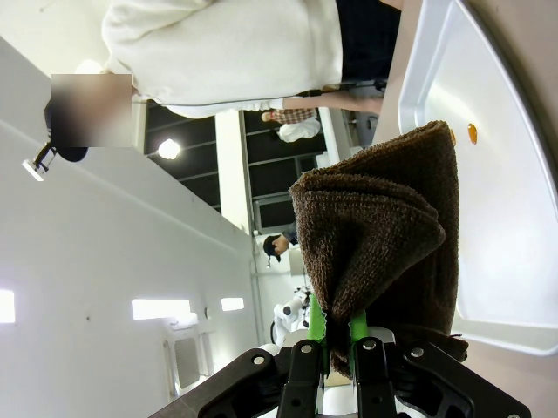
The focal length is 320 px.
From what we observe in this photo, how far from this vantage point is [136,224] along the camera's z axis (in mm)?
2628

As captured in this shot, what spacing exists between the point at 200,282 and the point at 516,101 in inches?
149.17

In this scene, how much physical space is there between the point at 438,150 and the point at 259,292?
6068mm

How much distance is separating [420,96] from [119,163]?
261.0 cm

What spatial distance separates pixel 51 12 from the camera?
2.129 m

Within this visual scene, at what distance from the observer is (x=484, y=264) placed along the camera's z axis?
305 millimetres

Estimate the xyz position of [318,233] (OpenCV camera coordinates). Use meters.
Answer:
(0.016, 0.006, 0.117)

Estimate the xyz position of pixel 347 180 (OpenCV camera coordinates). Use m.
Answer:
(0.026, -0.014, 0.112)

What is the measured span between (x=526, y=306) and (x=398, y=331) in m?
0.205

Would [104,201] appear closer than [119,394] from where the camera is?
No

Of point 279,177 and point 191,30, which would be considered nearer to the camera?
point 191,30

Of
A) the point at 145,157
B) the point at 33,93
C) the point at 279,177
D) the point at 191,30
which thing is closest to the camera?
the point at 191,30

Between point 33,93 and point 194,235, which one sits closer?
point 33,93

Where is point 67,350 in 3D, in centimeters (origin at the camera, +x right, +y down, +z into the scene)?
(-126.6, 80.9, 154.2)

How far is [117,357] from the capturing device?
1975 millimetres

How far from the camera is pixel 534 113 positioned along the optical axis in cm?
17.5

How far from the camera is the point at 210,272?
13.350 ft

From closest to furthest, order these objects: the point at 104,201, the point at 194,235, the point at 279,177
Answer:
the point at 104,201 → the point at 194,235 → the point at 279,177

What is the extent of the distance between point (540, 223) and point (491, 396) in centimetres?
20.9

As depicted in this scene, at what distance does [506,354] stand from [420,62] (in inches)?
14.50

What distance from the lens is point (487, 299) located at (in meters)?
0.299

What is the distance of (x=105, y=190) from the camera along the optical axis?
7.431 ft

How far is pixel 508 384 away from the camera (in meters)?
0.238
